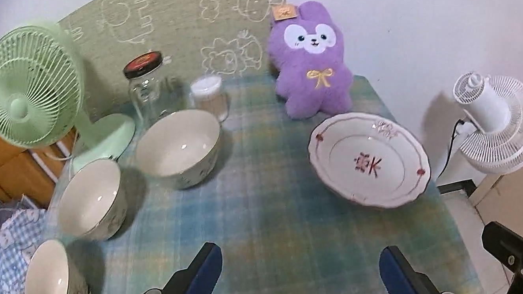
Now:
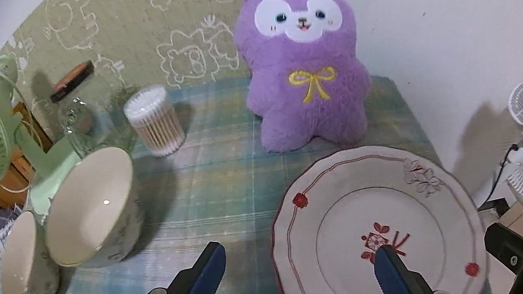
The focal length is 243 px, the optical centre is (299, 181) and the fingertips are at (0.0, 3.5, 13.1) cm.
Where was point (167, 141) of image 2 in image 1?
[219, 113]
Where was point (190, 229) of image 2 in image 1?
[247, 162]
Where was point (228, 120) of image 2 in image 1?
[258, 102]
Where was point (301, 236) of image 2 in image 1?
[322, 154]
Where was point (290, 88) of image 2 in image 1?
[307, 80]
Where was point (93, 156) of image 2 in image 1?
[173, 116]
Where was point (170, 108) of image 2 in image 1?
[223, 91]
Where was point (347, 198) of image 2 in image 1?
[344, 140]
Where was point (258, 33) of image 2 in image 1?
[287, 46]
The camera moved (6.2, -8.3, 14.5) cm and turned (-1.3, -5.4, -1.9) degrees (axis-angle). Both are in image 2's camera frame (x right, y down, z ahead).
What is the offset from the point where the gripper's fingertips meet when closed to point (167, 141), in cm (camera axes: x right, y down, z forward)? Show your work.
Match in image 1: (219, 113)
Lens distortion: too large to triangulate
Depth by eye ≈ 25.9 cm
Right of the camera ≈ -15.9 cm
Down from the camera ≈ -4.8 cm
Offset = (right, down, depth) - fingertips = (-15.9, -4.8, 25.9) - (0.0, 3.5, 13.1) = (-15.9, -8.3, 12.8) cm
Is that point where the fingertips would close? no
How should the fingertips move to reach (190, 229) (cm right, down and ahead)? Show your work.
Match in image 1: (247, 162)
Lens distortion: too large to triangulate
Depth by eye ≈ 21.1 cm
Right of the camera ≈ -10.3 cm
Down from the camera ≈ 4.6 cm
Offset = (right, down, depth) - fingertips = (-10.3, 4.6, 21.1) - (0.0, 3.5, 13.1) = (-10.3, 1.1, 8.0) cm
Is that point where the fingertips would close? no
